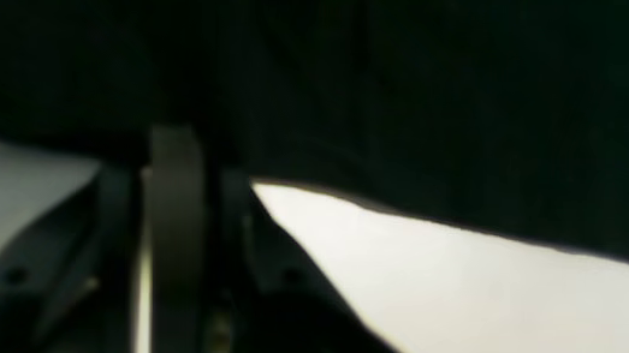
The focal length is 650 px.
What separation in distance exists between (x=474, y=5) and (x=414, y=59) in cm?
2.5

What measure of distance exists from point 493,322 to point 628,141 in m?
0.07

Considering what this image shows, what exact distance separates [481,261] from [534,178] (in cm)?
2.7

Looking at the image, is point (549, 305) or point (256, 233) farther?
point (549, 305)

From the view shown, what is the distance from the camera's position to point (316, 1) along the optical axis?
0.461 ft

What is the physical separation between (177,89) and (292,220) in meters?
0.04

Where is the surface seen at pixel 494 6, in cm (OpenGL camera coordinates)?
(4.2, 4.1, -17.5)

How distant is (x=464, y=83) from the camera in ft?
0.55

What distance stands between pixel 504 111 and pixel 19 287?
13.3cm

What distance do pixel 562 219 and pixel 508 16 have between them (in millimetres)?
55

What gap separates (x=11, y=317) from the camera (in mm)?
70

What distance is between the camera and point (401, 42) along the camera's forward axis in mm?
155

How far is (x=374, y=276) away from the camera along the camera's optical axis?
0.493 ft

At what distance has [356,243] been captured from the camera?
0.15m

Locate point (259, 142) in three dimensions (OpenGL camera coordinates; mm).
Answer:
(-11, 7, -131)

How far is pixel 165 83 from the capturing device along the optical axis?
0.12 meters

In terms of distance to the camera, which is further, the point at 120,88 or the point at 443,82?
the point at 443,82

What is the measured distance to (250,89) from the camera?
13.0 centimetres

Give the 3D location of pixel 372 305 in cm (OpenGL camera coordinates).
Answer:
(1.2, -2.9, -15.0)

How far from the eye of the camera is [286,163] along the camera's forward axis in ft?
0.44
